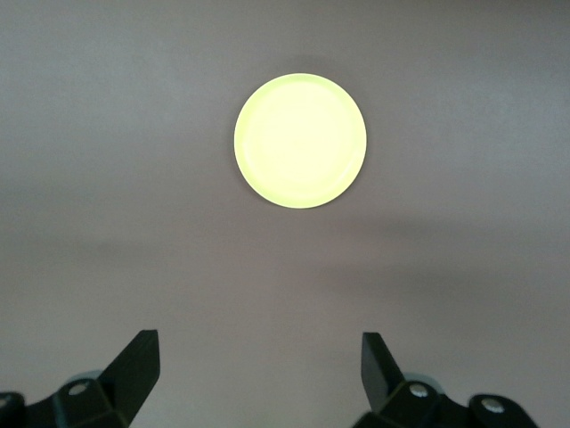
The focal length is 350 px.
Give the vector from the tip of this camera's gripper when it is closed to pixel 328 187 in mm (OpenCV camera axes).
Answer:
(71, -100, 342)

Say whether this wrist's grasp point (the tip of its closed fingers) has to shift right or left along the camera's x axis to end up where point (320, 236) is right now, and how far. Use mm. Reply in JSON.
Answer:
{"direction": "right", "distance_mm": 61}

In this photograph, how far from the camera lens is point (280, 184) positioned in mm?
506

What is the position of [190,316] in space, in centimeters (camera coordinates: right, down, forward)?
(-15.5, 16.1, 54.9)

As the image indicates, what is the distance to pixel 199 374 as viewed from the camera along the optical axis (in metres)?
0.565

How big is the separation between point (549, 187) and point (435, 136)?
18.8 centimetres

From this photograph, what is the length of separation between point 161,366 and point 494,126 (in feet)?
2.081

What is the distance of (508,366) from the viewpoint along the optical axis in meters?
0.551

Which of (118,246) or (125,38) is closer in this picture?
(125,38)

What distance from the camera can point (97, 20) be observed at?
473 mm

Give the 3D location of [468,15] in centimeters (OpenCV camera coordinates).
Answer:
(24.9, -27.3, 46.7)

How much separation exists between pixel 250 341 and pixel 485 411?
497mm

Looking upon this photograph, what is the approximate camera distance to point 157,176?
20.14 inches

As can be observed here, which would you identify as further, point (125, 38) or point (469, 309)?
point (469, 309)

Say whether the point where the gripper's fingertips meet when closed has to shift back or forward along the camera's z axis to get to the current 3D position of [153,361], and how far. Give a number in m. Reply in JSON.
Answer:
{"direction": "back", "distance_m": 0.019}

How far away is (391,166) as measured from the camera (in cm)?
50.5

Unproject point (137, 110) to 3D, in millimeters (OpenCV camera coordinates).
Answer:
(-216, -152, 495)

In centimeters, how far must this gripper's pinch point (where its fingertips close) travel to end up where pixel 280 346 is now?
41.8

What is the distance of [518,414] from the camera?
93 mm

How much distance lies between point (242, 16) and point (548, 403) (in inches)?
30.02

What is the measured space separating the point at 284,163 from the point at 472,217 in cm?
29.3

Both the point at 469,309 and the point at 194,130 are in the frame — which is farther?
the point at 469,309

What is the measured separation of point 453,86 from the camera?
1.589 feet

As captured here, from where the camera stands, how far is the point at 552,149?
19.58 inches

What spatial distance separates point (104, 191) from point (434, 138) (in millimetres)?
494
